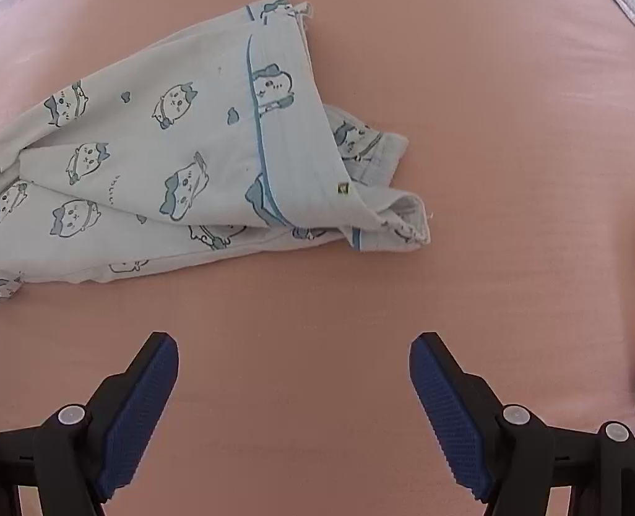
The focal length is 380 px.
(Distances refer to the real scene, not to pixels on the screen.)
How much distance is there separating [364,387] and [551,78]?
24.4 centimetres

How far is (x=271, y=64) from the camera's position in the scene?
7.77 inches

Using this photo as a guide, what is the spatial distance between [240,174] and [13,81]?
425mm

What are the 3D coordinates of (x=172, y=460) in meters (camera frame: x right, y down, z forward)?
(-0.076, 0.112, 0.176)

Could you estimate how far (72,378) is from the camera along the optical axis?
7.81 inches

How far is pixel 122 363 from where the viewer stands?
0.648 ft

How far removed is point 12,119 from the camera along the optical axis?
0.30 meters

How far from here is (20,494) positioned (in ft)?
0.57

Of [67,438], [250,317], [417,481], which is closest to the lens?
[67,438]

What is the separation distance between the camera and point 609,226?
0.18m

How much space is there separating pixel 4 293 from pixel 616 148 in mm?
447

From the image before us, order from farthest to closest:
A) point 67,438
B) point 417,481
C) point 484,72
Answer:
point 484,72
point 417,481
point 67,438

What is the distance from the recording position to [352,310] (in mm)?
189

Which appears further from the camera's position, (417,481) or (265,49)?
(265,49)

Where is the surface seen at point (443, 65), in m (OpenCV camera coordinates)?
(0.089, -0.132, 0.230)

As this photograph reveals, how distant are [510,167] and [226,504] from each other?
244mm

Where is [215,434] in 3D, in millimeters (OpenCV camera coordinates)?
(-52, 93, 178)

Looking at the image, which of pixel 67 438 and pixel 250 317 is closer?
pixel 67 438

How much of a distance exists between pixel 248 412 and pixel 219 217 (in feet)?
0.33

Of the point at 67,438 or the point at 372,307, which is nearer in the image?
the point at 67,438

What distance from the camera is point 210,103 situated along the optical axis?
8.74 inches

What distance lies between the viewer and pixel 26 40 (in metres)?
0.37

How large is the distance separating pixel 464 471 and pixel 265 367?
0.13 metres
